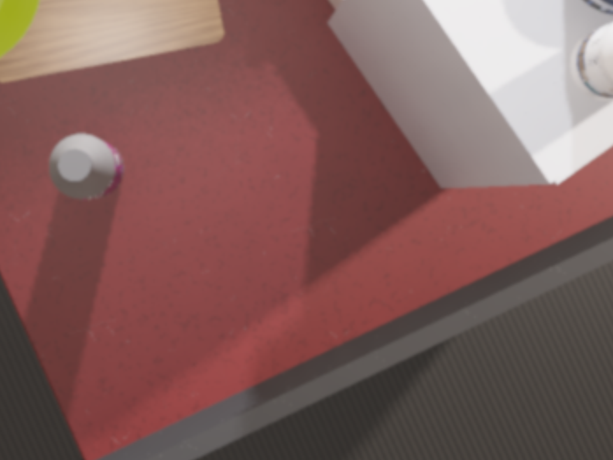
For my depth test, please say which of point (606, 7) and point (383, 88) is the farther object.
Point (383, 88)

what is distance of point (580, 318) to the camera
Approx. 207 centimetres

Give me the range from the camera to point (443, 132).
Approx. 113 centimetres

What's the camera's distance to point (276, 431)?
Approx. 204 centimetres

